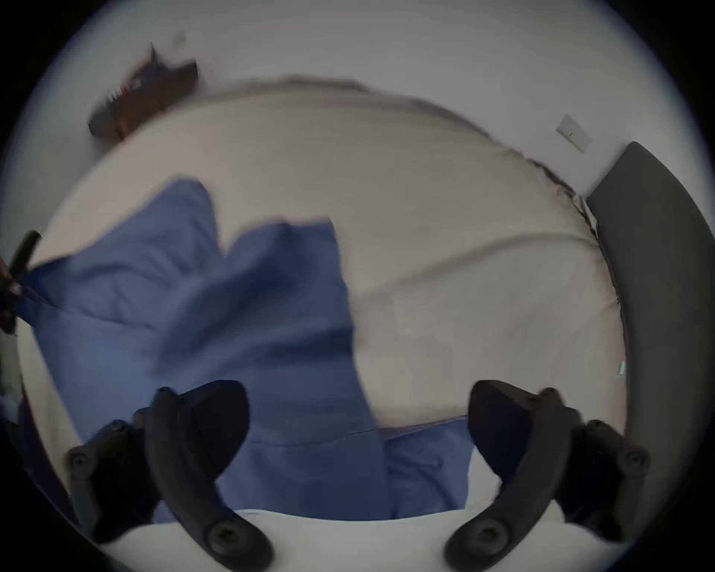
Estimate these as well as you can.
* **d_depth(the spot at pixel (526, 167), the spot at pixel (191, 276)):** 35 centimeters
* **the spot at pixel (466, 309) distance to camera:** 20 centimeters
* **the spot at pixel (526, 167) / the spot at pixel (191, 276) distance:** 93 centimeters
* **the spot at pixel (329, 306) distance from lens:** 18 centimeters
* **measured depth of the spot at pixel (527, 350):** 19 centimeters
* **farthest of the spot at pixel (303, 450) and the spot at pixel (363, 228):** the spot at pixel (363, 228)
